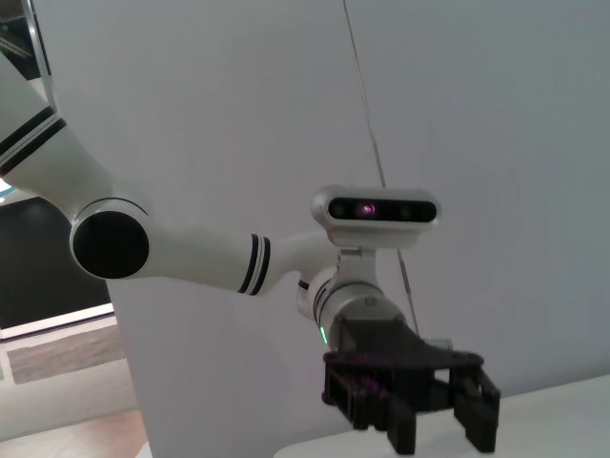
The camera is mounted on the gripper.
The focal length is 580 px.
Prompt: the spot at (87, 413) or the spot at (467, 164) nearer to camera
Response: The spot at (467, 164)

Prompt: Give me the direct distance from the spot at (87, 413) to the spot at (205, 58). Roughly is fine. Say it as you would aloud.
Response: Three hundred fifty-five centimetres

Prompt: What's the distance from my viewpoint to the spot at (514, 257)? Roughly is fine. Say it as you would aloud.
Response: Seventy-five centimetres

Prompt: Could you estimate how far the spot at (205, 58) is from the camera? Roughly is fine. Say it as you would aloud.
Response: Seventy-four centimetres

Prompt: Depth reading at the spot at (429, 90)? Roughly is fine. Say it as you would aloud.
Response: Seventy-four centimetres

Prompt: distance from camera to the spot at (531, 299)? Roughly is fine. Say it as you would aloud.
Response: Seventy-five centimetres

